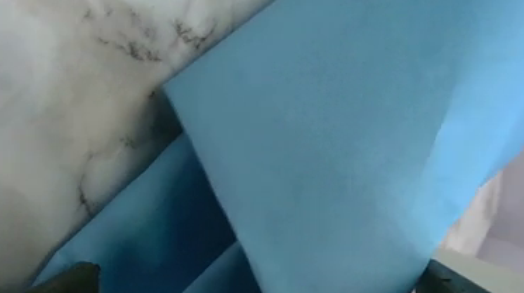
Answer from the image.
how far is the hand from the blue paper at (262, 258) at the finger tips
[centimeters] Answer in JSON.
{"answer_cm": 2.7}
